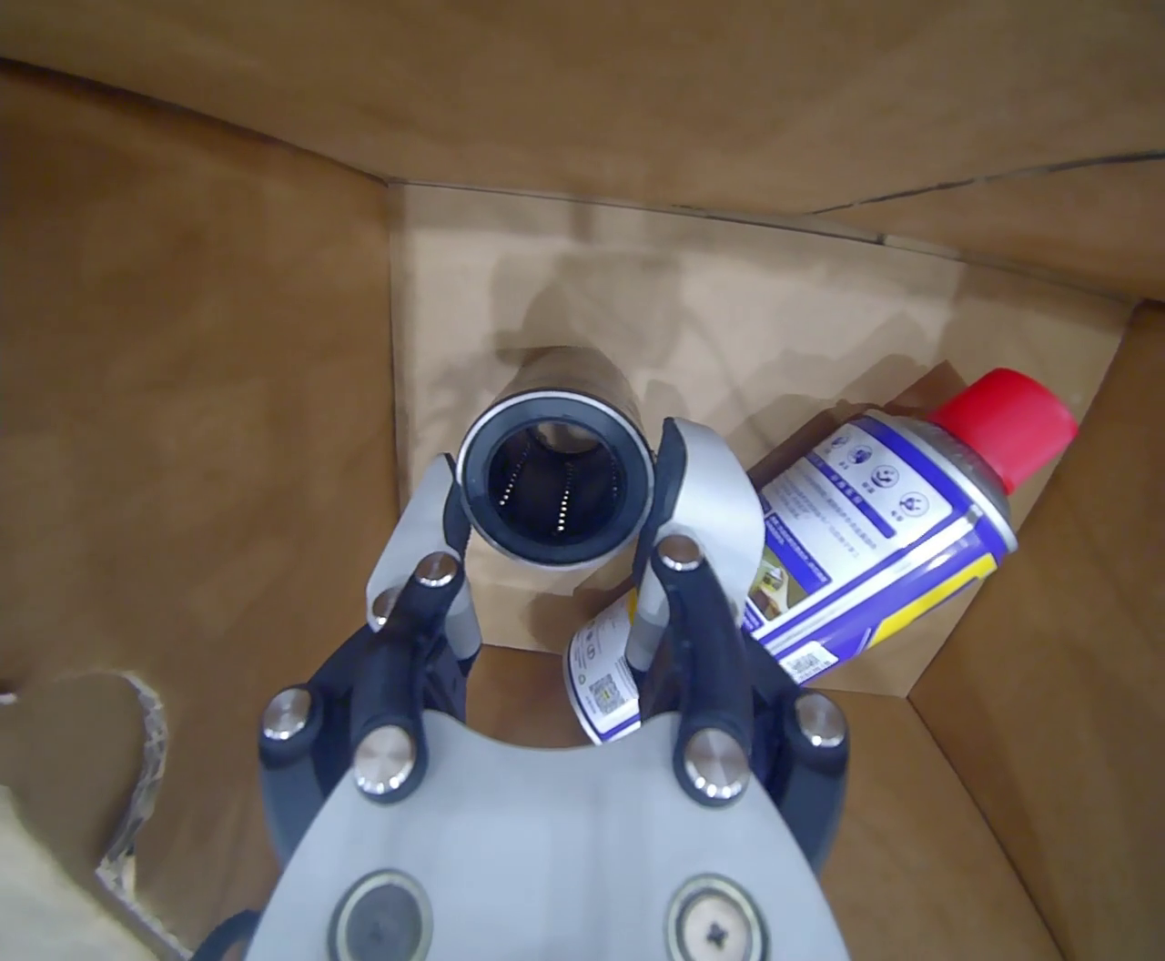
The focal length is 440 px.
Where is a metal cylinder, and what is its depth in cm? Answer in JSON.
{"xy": [555, 545], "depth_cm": 11.5}
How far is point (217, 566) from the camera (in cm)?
10.2
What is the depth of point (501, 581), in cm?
22.0
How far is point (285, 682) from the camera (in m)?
0.13
